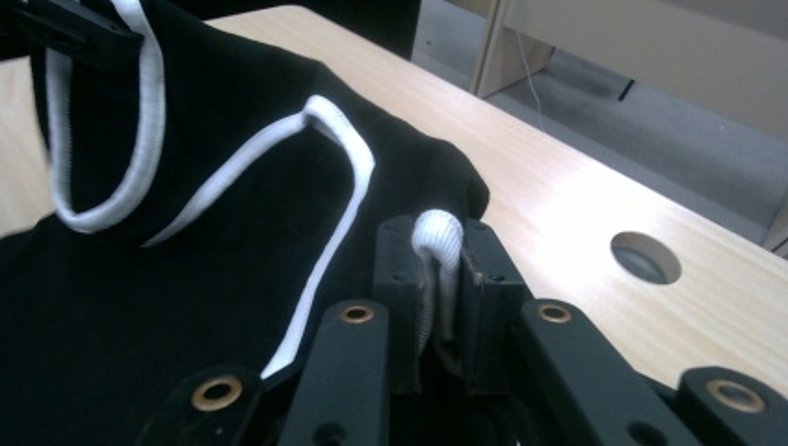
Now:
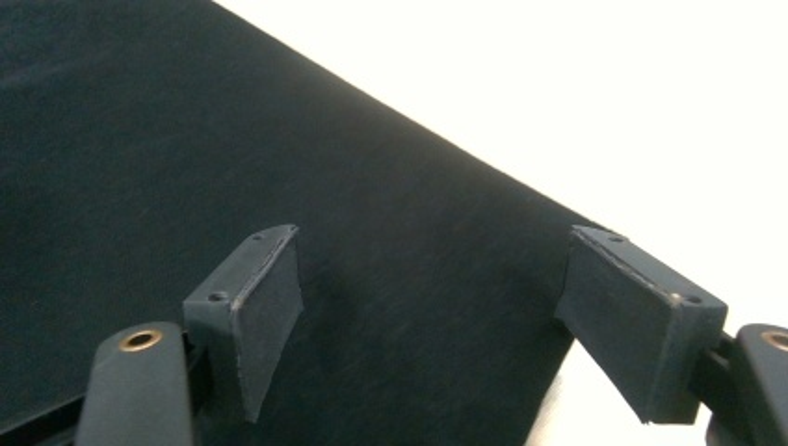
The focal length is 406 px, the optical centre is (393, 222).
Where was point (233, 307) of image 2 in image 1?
moved
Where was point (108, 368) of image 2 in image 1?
on the gripper
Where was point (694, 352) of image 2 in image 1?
on the gripper
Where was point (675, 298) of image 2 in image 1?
on the gripper
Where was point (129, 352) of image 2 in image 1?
on the gripper
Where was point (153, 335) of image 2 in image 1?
on the gripper
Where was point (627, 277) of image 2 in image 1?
on the gripper
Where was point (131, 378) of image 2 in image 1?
on the gripper
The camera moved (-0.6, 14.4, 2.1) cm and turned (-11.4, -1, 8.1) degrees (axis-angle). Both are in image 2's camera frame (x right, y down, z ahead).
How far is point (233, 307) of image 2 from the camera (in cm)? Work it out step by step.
In image 1: it moved, so can't triangulate
Depth by eye ≈ 6.5 cm
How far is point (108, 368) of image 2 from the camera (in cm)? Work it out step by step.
In image 1: it moves with the camera, so can't triangulate
Depth by eye ≈ 5.6 cm
